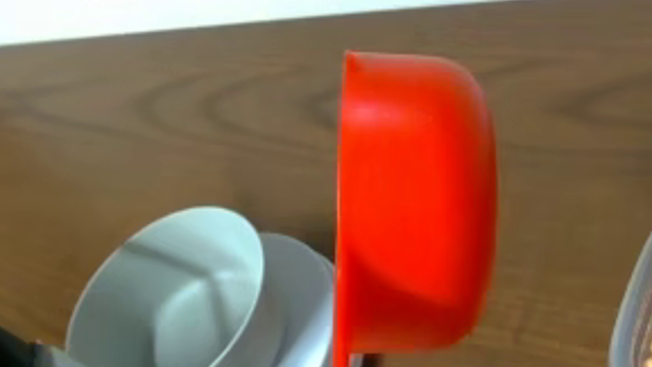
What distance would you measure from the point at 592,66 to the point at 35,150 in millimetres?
519

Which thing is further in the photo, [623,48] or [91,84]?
[91,84]

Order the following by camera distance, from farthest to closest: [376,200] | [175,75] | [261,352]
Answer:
[175,75] > [261,352] > [376,200]

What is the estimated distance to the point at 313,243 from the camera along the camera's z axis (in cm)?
46.8

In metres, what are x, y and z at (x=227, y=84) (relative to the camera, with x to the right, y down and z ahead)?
(-0.084, -0.082, 0.639)

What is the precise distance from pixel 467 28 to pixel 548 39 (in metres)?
0.066

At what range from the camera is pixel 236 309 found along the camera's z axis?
1.313 ft

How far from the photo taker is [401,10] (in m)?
0.593

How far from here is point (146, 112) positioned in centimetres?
67.0

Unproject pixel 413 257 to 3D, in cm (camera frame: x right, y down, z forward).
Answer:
(1.1, 1.0, 9.5)

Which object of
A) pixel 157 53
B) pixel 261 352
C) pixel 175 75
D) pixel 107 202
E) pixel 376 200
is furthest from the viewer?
pixel 157 53

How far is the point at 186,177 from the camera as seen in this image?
577mm

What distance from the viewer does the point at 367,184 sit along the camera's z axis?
95 millimetres

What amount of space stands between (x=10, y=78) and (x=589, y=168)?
0.685 m

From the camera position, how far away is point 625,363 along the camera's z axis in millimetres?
256

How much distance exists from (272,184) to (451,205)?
0.433m

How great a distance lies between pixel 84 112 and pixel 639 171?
0.523 meters

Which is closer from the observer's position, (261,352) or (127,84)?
(261,352)

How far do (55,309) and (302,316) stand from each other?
0.252 m

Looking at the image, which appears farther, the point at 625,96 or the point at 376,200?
the point at 625,96

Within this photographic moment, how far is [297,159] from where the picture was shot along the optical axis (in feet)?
1.742

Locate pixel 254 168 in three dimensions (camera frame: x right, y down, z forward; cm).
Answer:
(-5.2, -1.0, 54.7)

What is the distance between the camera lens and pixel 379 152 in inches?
3.76
